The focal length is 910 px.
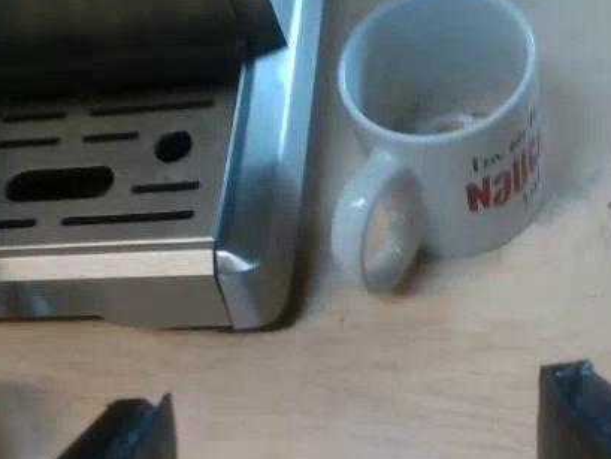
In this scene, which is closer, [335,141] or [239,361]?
[239,361]

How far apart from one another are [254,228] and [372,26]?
102 millimetres

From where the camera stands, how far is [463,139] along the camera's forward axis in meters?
0.360

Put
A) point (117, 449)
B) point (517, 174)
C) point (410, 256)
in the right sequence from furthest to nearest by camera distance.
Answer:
point (410, 256) → point (517, 174) → point (117, 449)

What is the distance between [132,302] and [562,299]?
0.197 metres

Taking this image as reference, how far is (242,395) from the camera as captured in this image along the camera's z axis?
0.427 metres

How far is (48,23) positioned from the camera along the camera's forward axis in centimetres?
46.4

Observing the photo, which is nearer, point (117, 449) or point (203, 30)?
point (117, 449)

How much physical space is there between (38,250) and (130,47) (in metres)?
0.117

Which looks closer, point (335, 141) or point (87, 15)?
point (87, 15)

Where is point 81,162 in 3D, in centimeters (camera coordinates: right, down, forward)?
(-10.9, -3.3, 44.9)

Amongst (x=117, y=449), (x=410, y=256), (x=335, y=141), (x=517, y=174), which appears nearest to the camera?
(x=117, y=449)

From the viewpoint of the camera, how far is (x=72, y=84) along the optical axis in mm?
478

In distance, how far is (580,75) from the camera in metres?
0.472

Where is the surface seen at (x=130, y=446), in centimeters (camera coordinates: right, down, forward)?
(-2.0, 2.5, 10.6)

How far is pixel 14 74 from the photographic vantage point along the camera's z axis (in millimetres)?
492

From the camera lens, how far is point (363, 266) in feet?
1.272

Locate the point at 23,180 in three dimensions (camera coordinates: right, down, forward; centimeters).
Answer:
(-13.9, -2.4, 45.6)

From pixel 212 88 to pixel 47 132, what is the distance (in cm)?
8.8

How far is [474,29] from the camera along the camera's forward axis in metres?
0.402

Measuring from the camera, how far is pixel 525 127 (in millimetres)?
376
